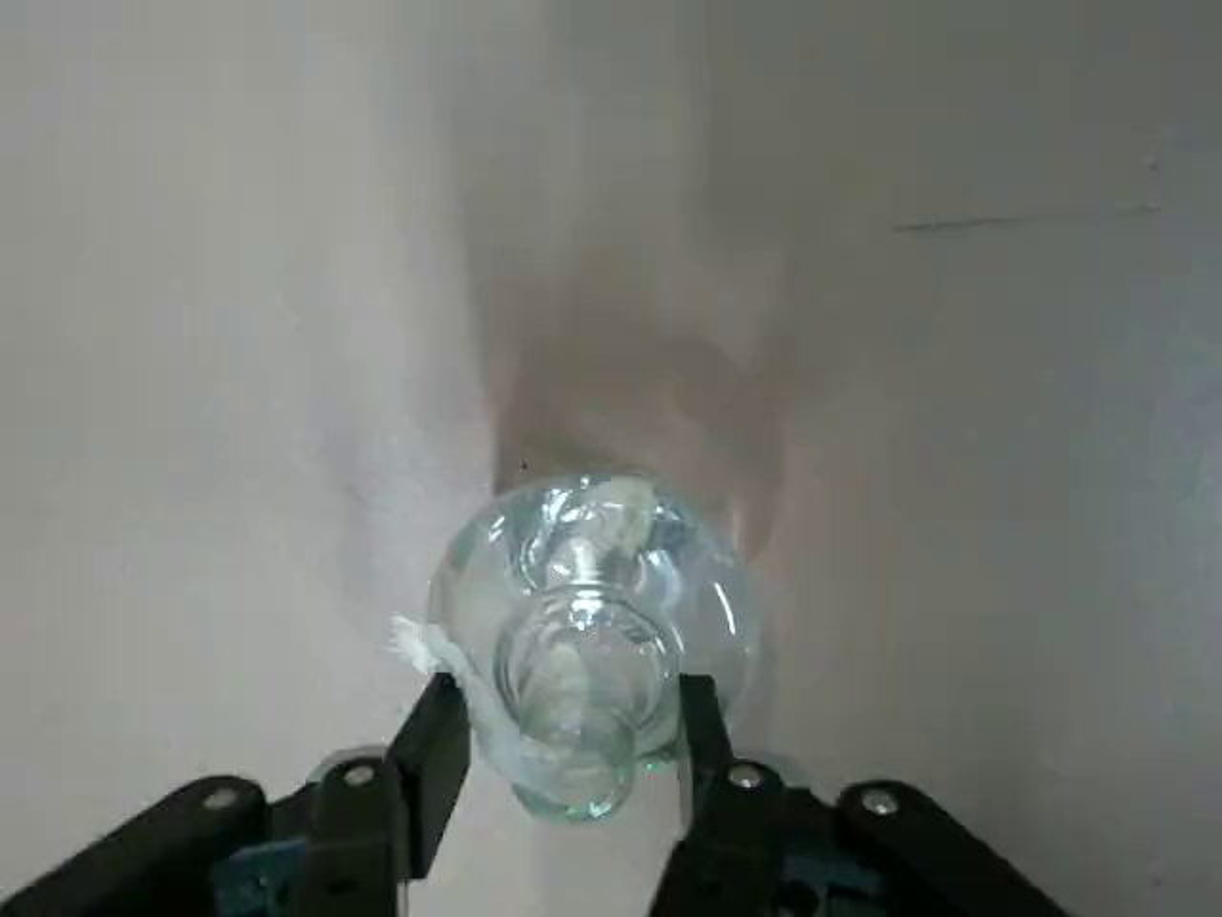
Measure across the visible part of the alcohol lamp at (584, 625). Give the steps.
True size ≈ 7.3 cm
Edge pixels: (474, 727), (698, 522)
Size in pixels = sqrt((698 - 474)^2 + (727 - 522)^2) = 304 px
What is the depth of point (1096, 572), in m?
0.209
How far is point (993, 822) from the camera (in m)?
0.240
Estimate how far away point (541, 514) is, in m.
0.179
